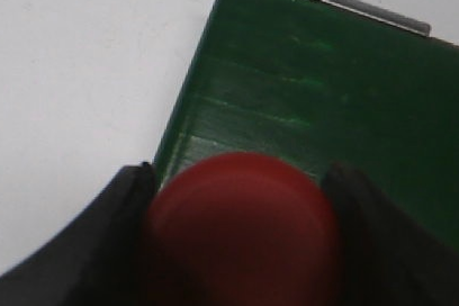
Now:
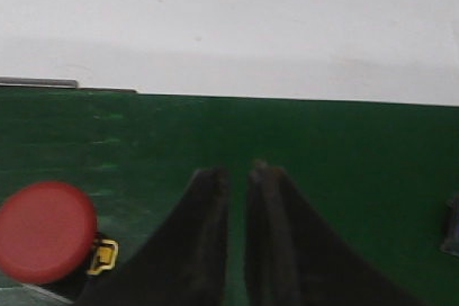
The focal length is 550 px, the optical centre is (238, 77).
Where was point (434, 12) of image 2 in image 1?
out of view
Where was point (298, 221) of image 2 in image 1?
on the gripper
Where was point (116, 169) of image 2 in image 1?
out of view
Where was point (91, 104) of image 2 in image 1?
[443, 68]
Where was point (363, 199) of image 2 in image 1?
out of view
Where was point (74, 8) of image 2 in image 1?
out of view
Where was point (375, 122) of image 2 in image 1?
out of view
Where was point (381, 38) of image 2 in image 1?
out of view
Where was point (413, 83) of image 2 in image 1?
out of view
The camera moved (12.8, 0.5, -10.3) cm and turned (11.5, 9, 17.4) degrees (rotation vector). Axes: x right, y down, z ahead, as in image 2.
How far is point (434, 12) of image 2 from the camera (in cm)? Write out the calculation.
Match in image 1: out of view, so can't triangulate
Depth by eye: about 46.7 cm
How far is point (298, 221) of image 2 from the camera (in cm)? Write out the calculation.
Match in image 1: it moves with the camera, so can't triangulate
Depth by eye: about 9.2 cm
